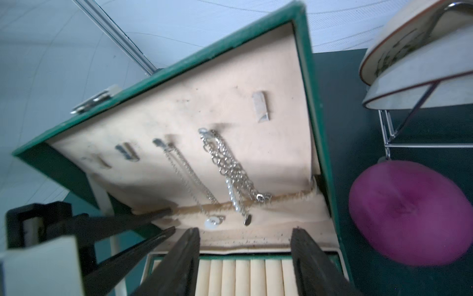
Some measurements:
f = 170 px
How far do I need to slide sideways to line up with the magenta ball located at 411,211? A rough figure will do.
right by 5 in
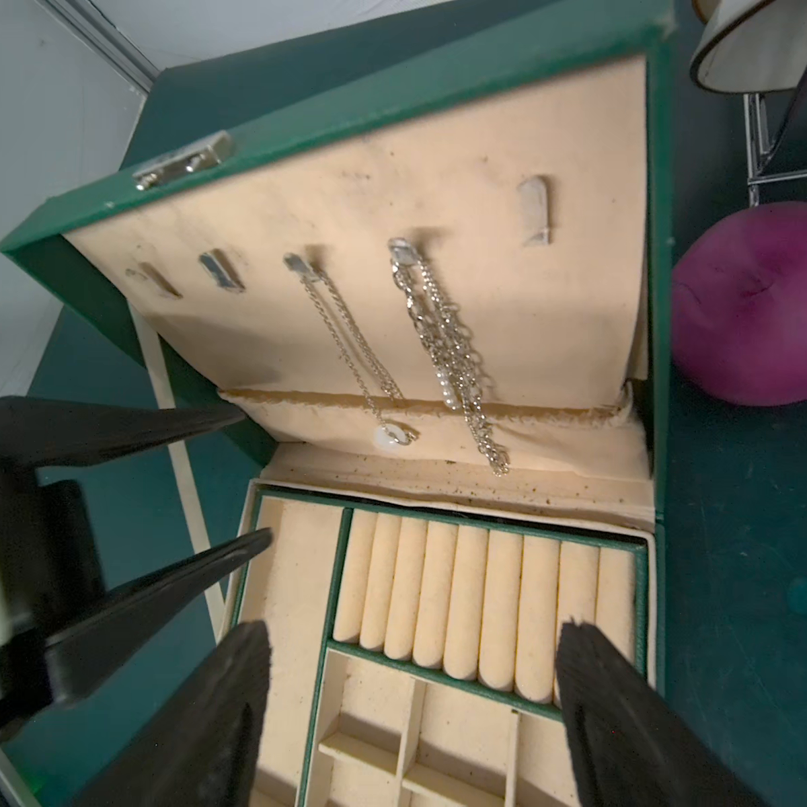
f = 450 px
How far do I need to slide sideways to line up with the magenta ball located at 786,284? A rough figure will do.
right by 6 in
